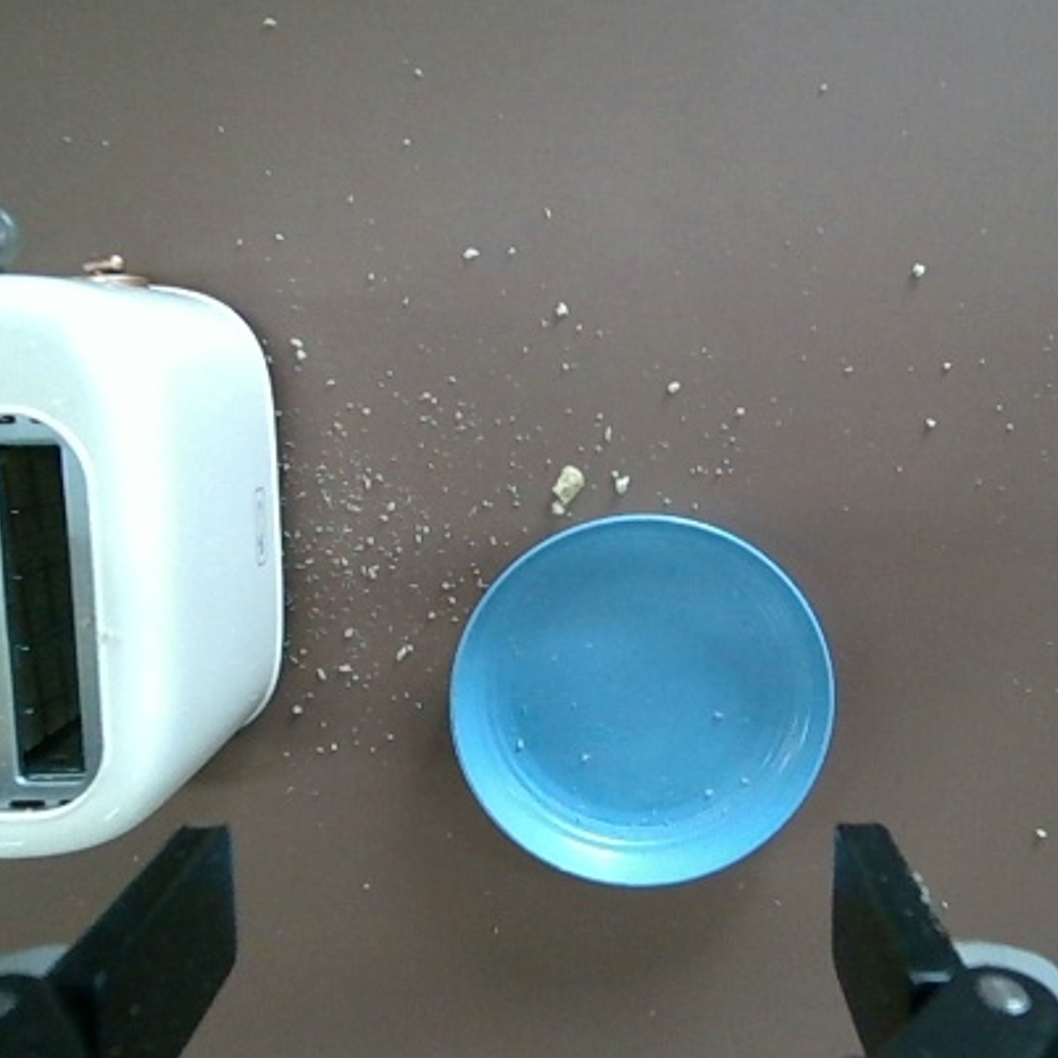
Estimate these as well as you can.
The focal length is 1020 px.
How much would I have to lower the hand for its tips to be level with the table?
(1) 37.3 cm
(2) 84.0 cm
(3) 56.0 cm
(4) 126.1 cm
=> (1)
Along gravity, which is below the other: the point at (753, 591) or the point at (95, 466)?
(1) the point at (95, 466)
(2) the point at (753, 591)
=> (2)
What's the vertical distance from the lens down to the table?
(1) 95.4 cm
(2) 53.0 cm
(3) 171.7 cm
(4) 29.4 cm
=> (2)
